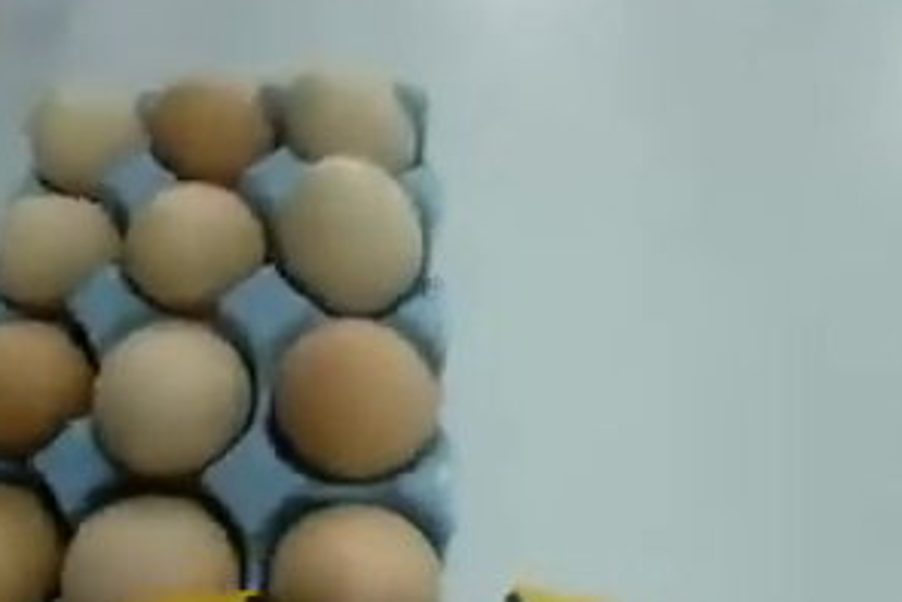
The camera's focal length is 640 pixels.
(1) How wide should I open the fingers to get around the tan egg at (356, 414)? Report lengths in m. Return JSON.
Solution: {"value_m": 0.038}
